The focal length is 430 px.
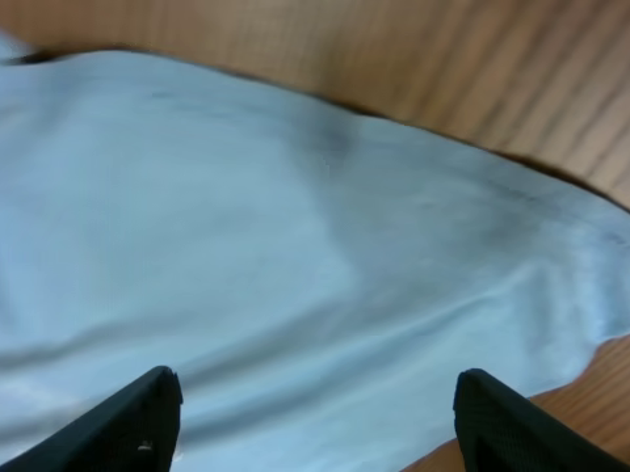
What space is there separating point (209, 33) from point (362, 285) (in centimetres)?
11.2

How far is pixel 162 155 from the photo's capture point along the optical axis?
0.164m

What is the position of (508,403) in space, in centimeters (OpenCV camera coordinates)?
(3.4, 2.9, 7.3)

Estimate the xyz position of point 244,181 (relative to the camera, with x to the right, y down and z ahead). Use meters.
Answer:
(-0.027, -0.021, 0.164)

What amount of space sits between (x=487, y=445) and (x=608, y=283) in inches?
4.53

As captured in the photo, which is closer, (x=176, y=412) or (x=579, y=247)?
(x=176, y=412)

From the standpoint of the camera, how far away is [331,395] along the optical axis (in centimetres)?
22.7

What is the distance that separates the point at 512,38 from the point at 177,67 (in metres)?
0.106

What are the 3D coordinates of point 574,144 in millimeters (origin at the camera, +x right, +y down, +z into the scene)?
(83, -29, 134)

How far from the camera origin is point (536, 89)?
128 mm

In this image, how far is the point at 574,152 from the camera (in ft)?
0.446

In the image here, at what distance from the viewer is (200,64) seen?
0.142 metres

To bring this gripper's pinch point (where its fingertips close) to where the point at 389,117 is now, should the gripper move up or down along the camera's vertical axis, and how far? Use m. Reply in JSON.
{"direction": "up", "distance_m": 0.074}

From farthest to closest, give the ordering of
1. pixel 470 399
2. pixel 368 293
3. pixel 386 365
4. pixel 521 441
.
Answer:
pixel 386 365
pixel 368 293
pixel 470 399
pixel 521 441

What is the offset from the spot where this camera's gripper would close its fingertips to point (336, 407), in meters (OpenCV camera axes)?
(0.012, 0.059, 0.136)

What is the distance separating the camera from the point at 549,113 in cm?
13.1

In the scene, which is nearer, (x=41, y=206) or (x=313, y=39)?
(x=313, y=39)

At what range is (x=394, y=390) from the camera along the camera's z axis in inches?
8.47

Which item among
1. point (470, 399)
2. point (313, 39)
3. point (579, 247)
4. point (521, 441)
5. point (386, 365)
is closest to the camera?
point (521, 441)

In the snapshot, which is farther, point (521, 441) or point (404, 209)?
point (404, 209)

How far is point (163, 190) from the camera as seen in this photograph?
173 mm

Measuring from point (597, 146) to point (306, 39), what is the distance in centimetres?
9.8

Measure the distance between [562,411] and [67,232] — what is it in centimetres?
24.8

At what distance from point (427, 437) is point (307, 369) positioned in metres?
0.079

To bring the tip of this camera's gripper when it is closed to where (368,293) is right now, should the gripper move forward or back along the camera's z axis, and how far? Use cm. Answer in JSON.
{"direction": "forward", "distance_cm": 8.8}

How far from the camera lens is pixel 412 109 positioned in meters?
0.138

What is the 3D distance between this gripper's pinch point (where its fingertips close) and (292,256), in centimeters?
8.9
